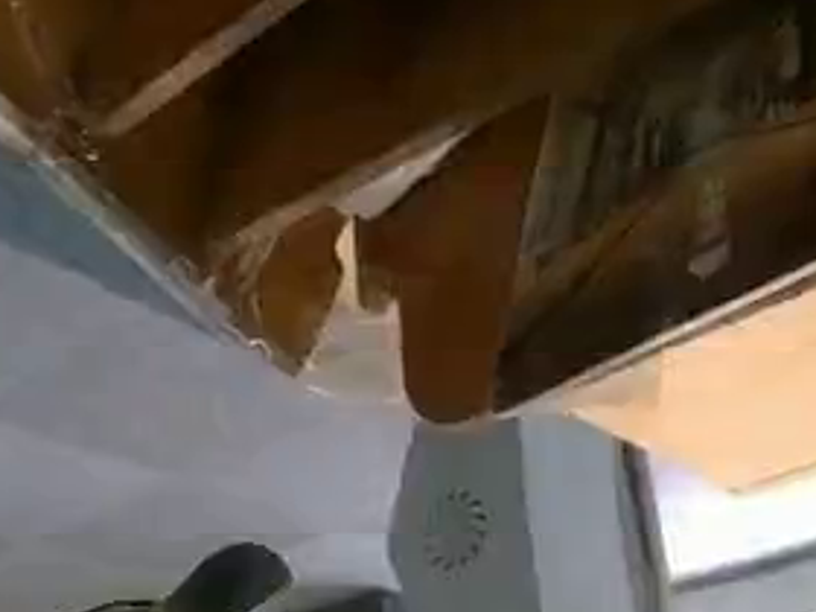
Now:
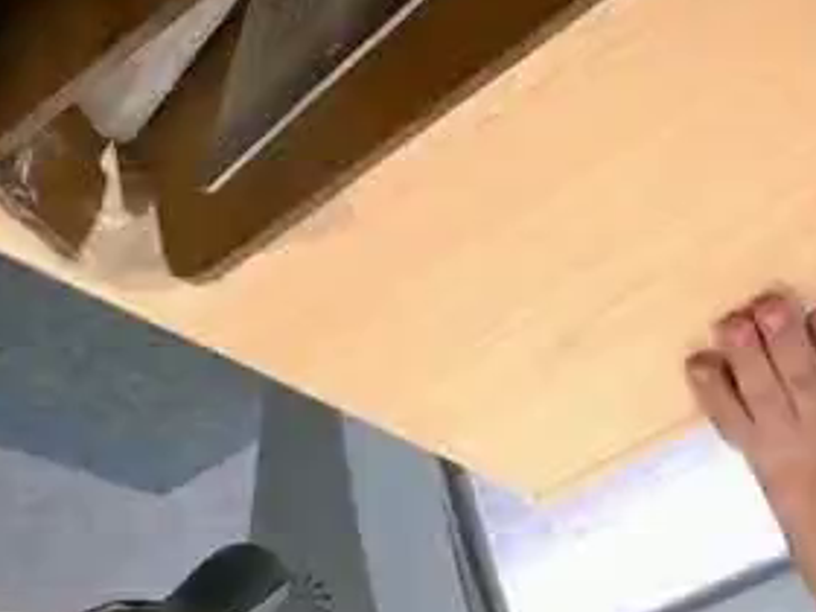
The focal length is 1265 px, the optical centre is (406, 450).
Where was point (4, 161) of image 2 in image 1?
[226, 263]
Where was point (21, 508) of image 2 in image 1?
[185, 375]
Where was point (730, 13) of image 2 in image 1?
out of view
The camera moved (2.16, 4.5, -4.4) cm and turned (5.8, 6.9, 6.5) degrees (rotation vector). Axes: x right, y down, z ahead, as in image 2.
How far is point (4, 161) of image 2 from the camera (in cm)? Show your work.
In image 1: (226, 263)
Lens distortion: small
Corrected for the turn = (226, 263) rotated by (-5.8, -6.9, -6.5) degrees = (56, 420)
Disparity in y = 420 − 161 = 259 px
Pixels from centre = 420 − 450 = -30 px
Depth = (focal length × move down − pixels from centre × move ahead) ÷ disparity = (1265 × 4.5 − (-30) × (-4.4)) ÷ 259 = (5692.5 − 132) ÷ 259 = 5560.5 ÷ 259 = 21.5 cm
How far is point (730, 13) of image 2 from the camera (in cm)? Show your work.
In image 1: out of view, so can't triangulate
Depth by eye ≈ 39.0 cm
